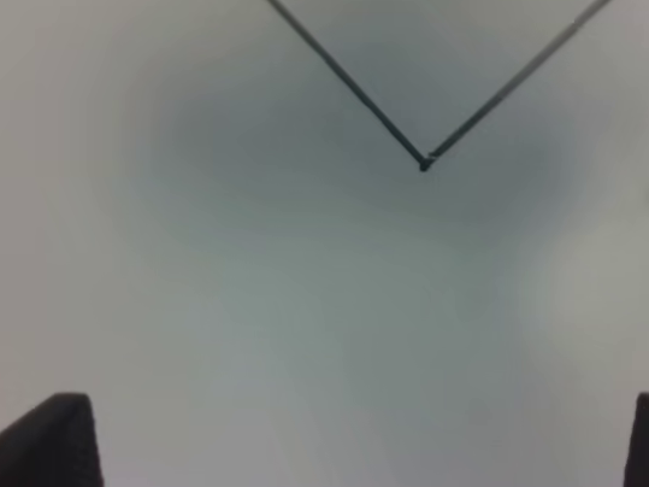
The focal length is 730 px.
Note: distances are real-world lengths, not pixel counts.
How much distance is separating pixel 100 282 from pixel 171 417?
61mm

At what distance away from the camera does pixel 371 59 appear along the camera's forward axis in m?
0.252

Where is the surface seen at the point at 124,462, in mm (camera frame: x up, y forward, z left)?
(-90, 305, 82)

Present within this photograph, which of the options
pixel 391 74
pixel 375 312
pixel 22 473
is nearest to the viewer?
pixel 22 473

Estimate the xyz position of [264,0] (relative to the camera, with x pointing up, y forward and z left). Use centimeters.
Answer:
(8.4, 25.3, 2.1)

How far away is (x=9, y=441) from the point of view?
0.334ft

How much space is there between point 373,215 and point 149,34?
102mm

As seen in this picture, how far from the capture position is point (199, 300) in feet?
0.933

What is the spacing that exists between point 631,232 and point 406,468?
12.2 cm

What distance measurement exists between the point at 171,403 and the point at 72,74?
13.2cm

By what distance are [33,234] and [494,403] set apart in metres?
0.188

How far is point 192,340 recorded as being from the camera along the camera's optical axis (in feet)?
0.947

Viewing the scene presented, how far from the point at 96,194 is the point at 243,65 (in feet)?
0.249

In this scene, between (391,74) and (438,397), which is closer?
(391,74)

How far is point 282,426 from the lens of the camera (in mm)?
290

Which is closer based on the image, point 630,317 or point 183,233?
point 630,317

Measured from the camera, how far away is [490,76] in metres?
0.246

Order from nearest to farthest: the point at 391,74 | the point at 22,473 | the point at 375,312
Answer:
the point at 22,473 → the point at 391,74 → the point at 375,312

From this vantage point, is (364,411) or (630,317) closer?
(630,317)

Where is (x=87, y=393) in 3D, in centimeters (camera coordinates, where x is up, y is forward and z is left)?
(-6.1, 30.3, 9.6)

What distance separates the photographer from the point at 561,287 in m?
0.259

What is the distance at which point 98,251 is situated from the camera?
287mm

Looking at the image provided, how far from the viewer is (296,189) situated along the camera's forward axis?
268 millimetres
